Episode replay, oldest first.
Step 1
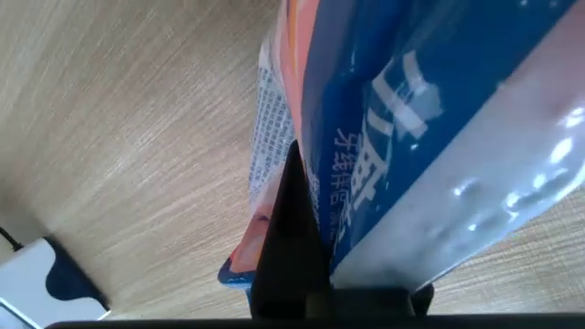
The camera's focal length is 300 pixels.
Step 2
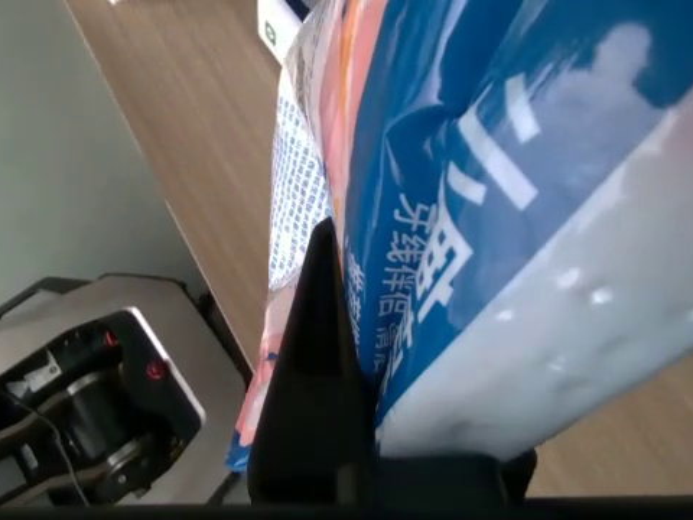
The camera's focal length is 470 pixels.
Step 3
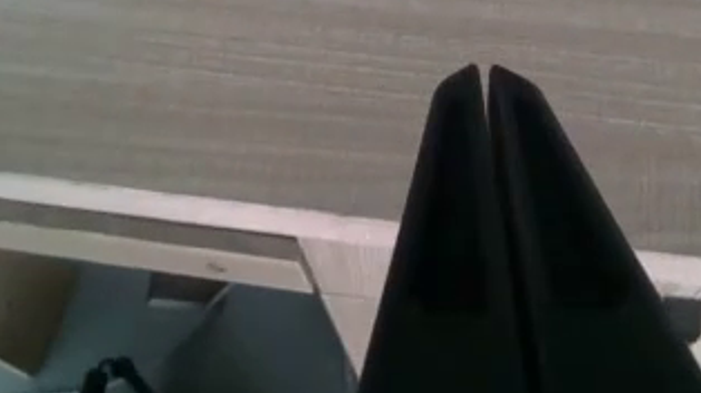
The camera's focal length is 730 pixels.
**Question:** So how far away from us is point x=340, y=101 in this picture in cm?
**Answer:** Along the camera's viewing axis, point x=340, y=101 is 37.2 cm out.

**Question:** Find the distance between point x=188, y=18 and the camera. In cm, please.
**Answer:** In camera coordinates, point x=188, y=18 has a depth of 40.5 cm.

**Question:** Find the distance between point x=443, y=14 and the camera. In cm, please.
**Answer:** Along the camera's viewing axis, point x=443, y=14 is 39.4 cm out.

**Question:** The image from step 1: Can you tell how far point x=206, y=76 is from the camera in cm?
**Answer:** The estimated depth of point x=206, y=76 from the camera is 20.5 cm.

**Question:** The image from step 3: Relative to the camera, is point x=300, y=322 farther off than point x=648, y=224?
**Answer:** yes

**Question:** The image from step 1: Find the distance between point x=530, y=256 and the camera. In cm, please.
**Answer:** The depth of point x=530, y=256 is 17.8 cm.

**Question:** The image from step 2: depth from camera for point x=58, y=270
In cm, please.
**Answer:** The depth of point x=58, y=270 is 109.6 cm.

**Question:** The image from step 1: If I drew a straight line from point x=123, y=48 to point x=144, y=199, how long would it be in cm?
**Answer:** Taking depth into account, point x=123, y=48 and point x=144, y=199 are 12.5 cm apart.

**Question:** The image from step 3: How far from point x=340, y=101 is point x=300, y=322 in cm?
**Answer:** In the real scene, point x=300, y=322 and point x=340, y=101 are separated by 69.7 cm, point to point.

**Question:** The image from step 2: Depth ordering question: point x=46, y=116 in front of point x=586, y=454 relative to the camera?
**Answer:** no

